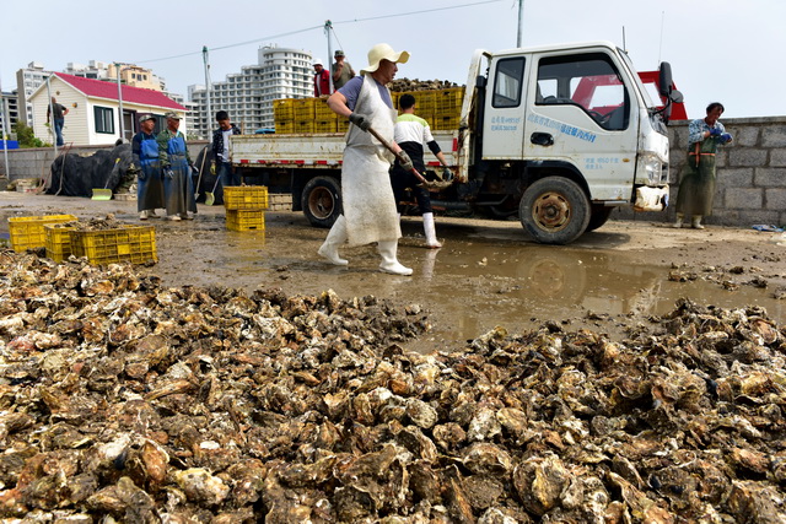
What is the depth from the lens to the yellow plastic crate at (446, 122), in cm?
780.5
